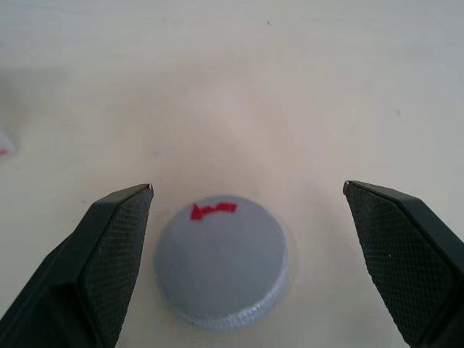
### Checking: how far is the lid from my camera right now in metres? Just the number.
0.100

### Looking at the picture, what's the actual width of the lid in metres? Just the number.
0.047

